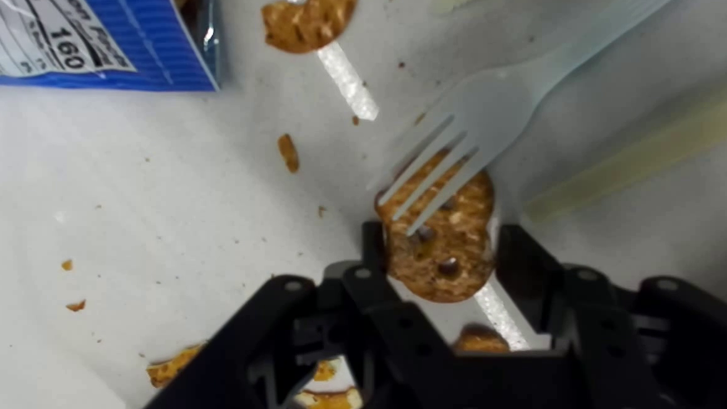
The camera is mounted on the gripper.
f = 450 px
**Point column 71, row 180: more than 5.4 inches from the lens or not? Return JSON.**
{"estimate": true}

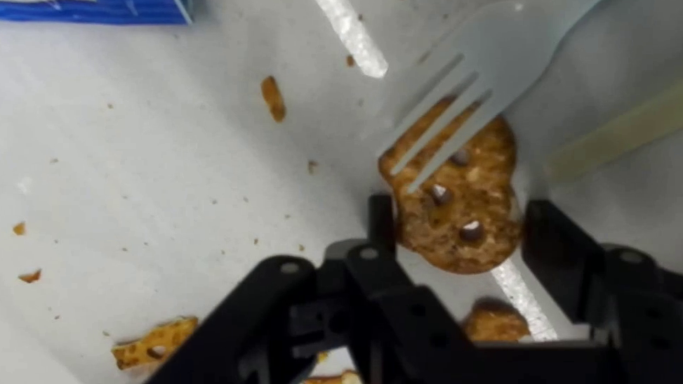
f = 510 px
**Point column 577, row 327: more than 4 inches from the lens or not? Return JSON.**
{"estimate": true}

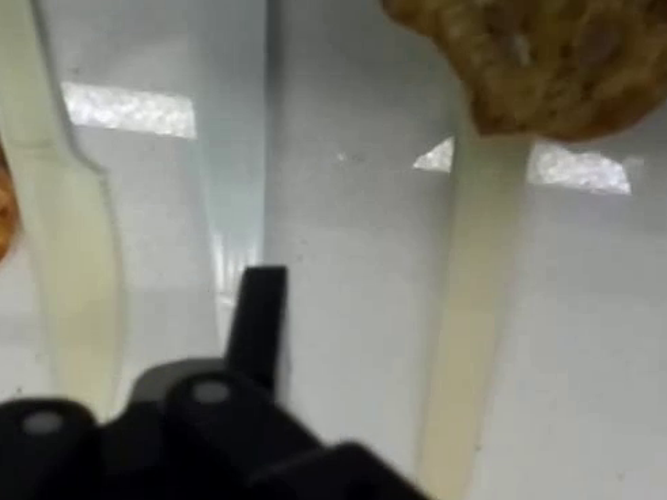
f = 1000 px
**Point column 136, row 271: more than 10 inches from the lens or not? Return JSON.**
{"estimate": false}

